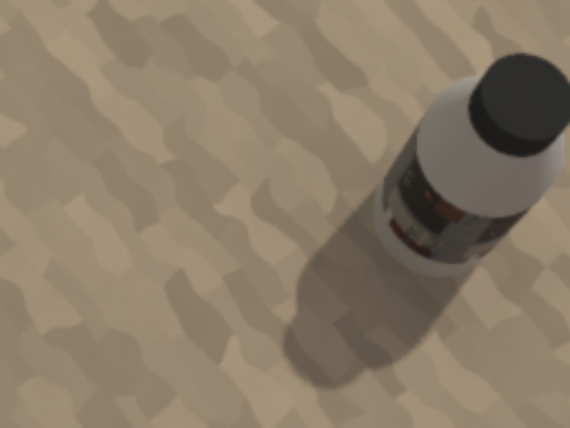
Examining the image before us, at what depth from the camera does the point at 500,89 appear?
42.2 cm

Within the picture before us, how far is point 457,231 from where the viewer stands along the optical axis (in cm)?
46.7

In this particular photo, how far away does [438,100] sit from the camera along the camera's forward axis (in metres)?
0.450

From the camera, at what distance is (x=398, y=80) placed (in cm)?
53.7

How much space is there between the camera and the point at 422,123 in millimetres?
455

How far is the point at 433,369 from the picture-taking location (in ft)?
1.626

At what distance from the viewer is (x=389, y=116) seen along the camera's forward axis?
530 millimetres

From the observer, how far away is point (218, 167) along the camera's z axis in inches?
20.05
